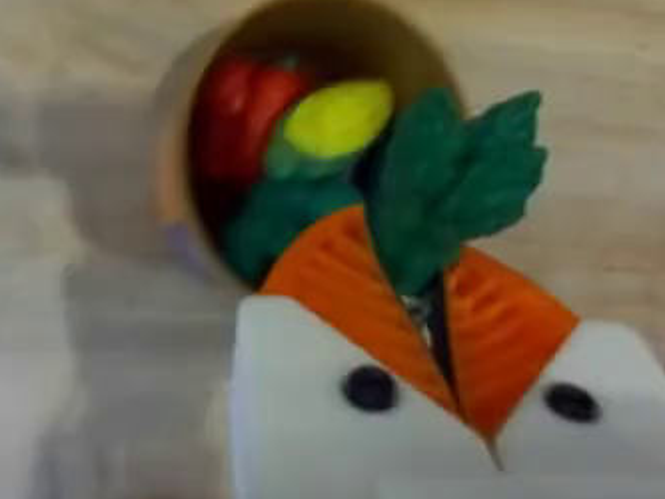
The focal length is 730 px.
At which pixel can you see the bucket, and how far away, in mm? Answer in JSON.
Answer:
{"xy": [178, 128], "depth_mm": 292}

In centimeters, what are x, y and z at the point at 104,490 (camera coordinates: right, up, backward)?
(-11.6, -12.3, -36.5)

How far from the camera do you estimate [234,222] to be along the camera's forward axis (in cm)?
33.3

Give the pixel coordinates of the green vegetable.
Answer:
(456, 176)

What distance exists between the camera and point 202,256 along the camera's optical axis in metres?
0.32

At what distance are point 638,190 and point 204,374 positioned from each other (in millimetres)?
311

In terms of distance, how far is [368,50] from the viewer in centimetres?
34.9

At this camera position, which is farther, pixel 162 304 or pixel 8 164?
pixel 162 304

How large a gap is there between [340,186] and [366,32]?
2.95 inches

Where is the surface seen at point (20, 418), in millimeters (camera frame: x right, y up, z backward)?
(-154, -84, -347)

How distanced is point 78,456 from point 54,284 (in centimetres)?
8.8

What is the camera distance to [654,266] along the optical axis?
1.694ft

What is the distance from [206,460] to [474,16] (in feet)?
1.00

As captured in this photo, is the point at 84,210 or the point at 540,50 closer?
the point at 84,210

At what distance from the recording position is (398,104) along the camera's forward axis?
0.36 meters

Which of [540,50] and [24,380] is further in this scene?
[540,50]

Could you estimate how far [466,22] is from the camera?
0.46 meters

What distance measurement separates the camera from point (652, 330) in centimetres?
51.5

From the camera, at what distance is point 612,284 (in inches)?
19.77
